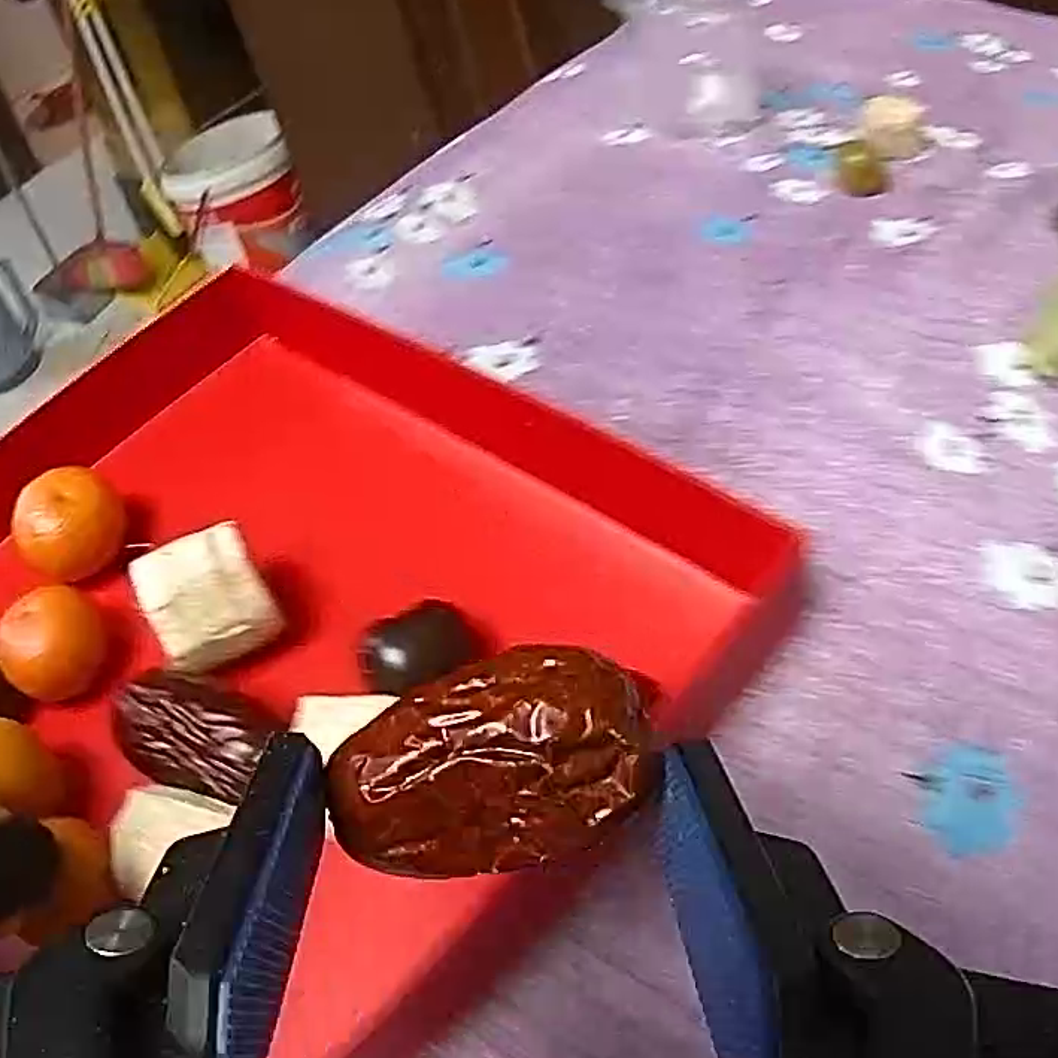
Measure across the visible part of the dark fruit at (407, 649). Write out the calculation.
Real span: about 2.7 cm
Edge pixels: (360, 670), (467, 623)
Apparent span = sqrt((467 - 360)^2 + (670 - 623)^2) = 117 px
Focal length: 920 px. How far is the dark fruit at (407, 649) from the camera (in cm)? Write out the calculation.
Distance from the camera = focal length * real span / apparent span = 920 * 2.7 / 117 = 21.2 cm
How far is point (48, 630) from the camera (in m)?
0.232
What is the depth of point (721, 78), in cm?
38.9
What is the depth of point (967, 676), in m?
0.196
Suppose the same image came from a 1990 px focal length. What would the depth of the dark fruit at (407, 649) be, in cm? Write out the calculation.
Distance from the camera = focal length * real span / apparent span = 1990 * 2.7 / 117 = 45.9 cm
